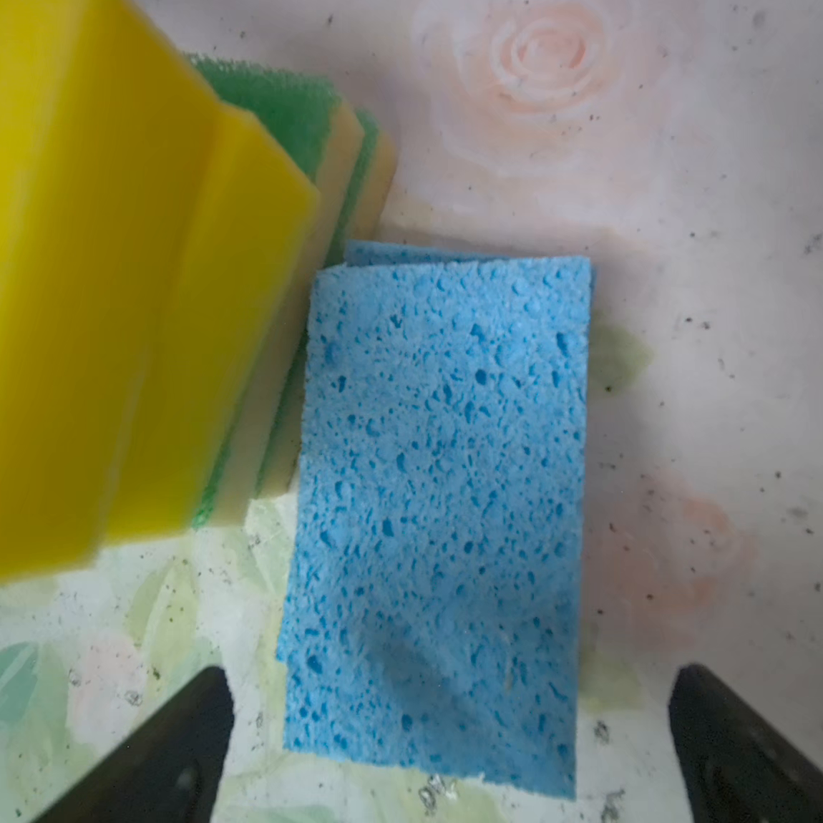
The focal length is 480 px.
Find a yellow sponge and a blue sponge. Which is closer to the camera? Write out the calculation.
Yellow sponge: pixel (0, 123), depth ≈ 6.6 cm
Blue sponge: pixel (429, 633), depth ≈ 12.0 cm
Compare the depths: 6.6 < 12.0
Closer: yellow sponge
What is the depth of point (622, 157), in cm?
14.9
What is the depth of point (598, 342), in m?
0.146
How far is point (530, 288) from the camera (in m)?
0.121
